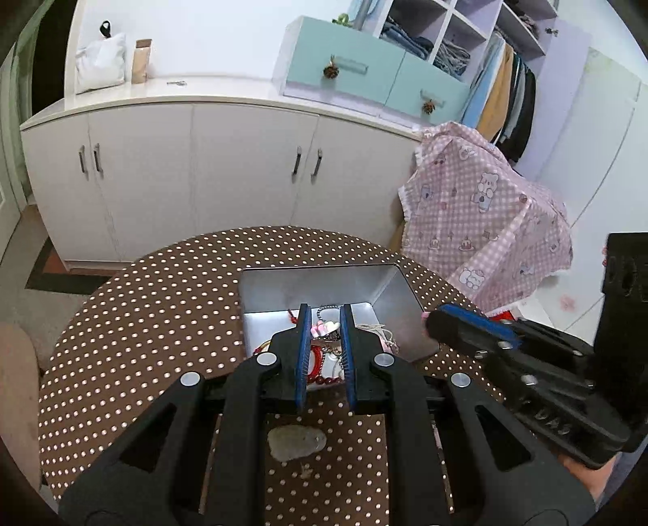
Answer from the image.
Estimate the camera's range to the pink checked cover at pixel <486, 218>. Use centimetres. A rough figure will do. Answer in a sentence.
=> The estimated depth of the pink checked cover at pixel <486, 218> from the camera is 65 cm.
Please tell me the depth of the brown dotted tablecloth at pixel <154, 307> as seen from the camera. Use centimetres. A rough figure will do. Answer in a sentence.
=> The range from the camera to the brown dotted tablecloth at pixel <154, 307> is 19 cm.
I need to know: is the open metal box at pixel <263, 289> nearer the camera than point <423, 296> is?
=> yep
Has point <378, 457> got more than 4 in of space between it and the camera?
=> yep
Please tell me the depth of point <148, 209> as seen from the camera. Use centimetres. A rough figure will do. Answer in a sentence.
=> Seen from the camera, point <148, 209> lies at a depth of 71 cm.
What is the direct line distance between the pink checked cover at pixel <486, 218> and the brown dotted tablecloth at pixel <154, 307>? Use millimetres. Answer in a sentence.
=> The vector from the pink checked cover at pixel <486, 218> to the brown dotted tablecloth at pixel <154, 307> has a length of 812 mm.
